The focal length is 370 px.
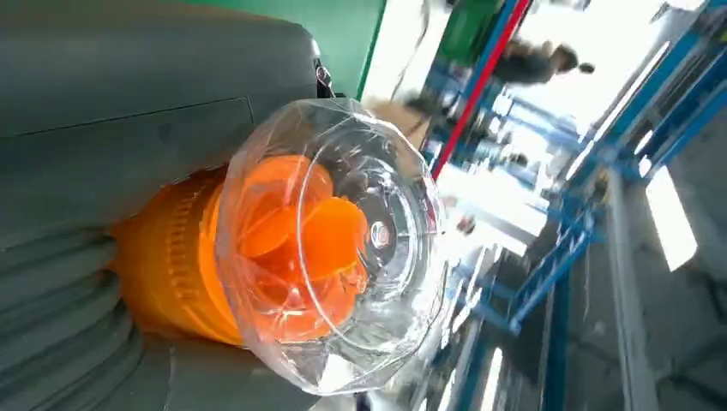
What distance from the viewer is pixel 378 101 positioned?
88.3cm
